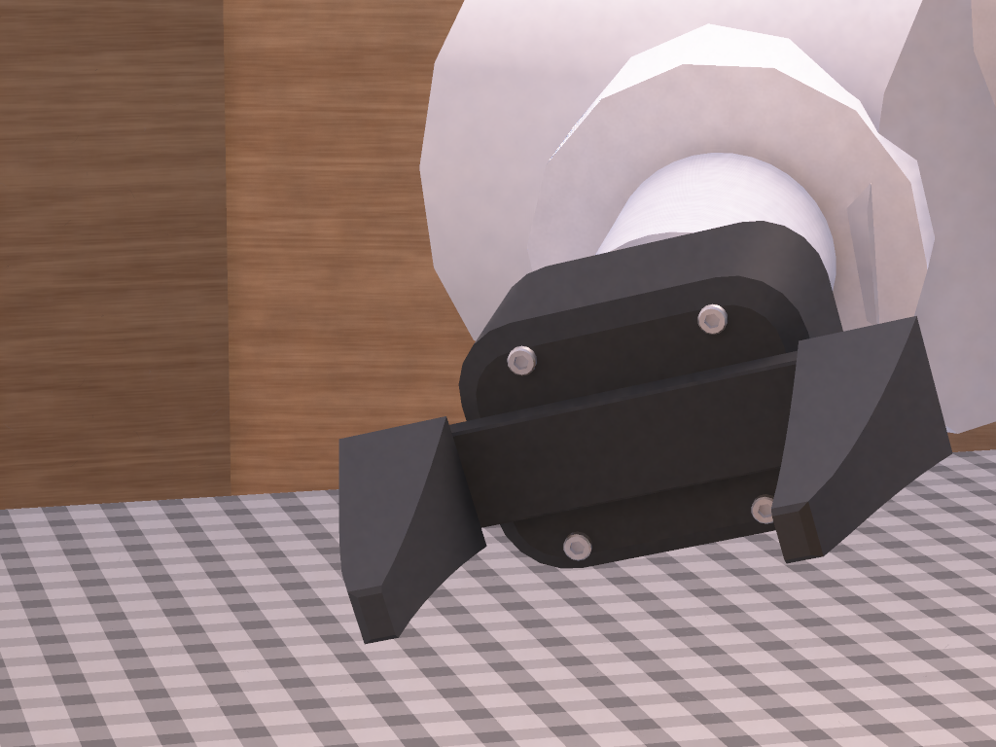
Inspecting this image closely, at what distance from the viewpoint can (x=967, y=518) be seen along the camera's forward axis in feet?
4.57

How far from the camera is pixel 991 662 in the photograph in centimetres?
115.7

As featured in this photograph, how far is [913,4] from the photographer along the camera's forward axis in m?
0.58

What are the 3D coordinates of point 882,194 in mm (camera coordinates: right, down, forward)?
(77, -36, 577)

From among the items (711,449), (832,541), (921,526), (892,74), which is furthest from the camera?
(921,526)

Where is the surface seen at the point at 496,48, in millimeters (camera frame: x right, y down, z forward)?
(0, -72, 638)

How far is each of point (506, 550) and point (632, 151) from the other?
0.76 m

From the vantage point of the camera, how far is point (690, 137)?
0.58m

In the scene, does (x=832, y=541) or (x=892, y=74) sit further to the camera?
(x=892, y=74)

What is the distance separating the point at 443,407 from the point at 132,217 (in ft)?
1.40

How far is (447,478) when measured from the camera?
0.49 m

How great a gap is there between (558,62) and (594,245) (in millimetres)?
53

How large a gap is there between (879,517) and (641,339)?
924mm

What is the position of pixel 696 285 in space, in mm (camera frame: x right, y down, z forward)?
(34, -15, 487)

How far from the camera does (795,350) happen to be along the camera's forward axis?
1.591 ft

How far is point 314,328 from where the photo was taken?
3.39m

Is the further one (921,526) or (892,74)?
(921,526)

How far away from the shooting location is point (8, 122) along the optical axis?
326.8cm

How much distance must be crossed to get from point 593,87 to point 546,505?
5.88 inches

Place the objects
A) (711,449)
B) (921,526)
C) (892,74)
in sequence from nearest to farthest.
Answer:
1. (711,449)
2. (892,74)
3. (921,526)

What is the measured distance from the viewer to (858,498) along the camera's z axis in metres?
0.44

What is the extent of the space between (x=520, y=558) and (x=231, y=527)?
0.15 meters

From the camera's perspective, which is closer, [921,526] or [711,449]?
[711,449]
